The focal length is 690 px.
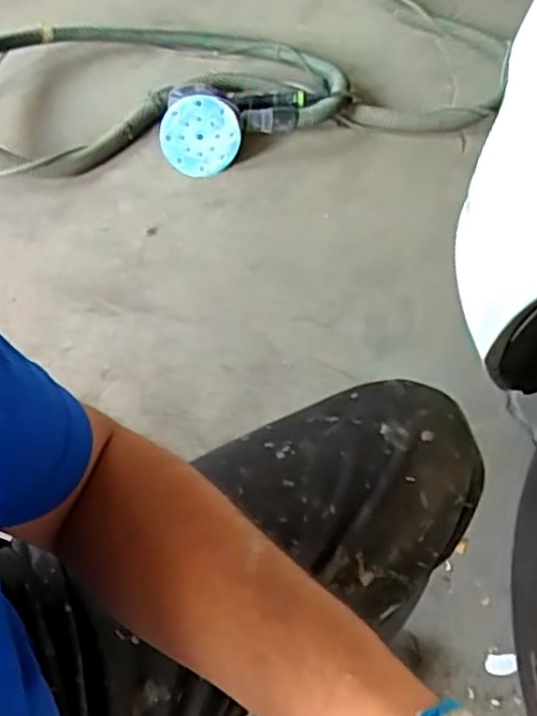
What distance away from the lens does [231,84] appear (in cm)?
144.4

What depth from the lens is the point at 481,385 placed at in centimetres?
111.2

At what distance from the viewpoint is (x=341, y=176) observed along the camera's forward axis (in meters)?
1.418

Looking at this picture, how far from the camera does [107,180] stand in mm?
1407

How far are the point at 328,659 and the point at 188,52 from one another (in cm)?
157.0

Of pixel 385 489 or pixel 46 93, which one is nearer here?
pixel 385 489

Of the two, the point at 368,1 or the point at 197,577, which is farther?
the point at 368,1

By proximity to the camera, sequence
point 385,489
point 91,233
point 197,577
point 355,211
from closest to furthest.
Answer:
point 197,577 → point 385,489 → point 91,233 → point 355,211

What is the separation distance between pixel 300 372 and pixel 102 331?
1.100 ft

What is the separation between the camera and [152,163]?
4.637ft

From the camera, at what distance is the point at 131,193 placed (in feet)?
4.469

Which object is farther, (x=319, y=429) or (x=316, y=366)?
(x=316, y=366)

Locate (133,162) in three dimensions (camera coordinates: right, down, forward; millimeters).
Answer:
(-277, -386, 1419)

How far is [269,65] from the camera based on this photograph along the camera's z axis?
5.110 ft

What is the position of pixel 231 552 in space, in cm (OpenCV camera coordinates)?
(-1.6, 8.3, 28.2)

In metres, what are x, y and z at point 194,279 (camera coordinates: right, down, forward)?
(-0.132, -0.131, 1.206)

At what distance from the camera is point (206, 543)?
28.7 centimetres

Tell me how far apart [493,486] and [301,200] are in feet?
2.079

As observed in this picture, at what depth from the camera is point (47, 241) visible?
123.8cm

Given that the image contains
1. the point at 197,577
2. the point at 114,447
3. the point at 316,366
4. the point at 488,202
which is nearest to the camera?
the point at 197,577

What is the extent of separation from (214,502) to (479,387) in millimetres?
870

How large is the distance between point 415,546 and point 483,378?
2.223ft

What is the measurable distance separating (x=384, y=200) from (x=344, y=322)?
0.340 meters
